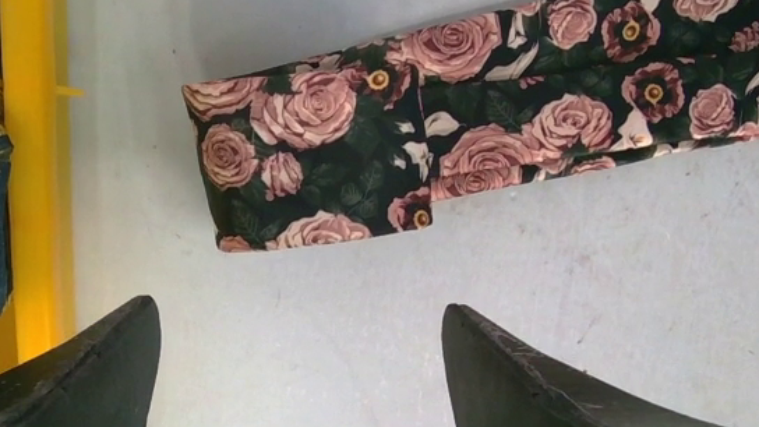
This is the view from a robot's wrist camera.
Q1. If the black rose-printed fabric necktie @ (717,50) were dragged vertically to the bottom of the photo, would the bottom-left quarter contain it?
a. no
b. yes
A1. a

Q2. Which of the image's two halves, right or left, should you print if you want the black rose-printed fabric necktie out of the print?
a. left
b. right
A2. a

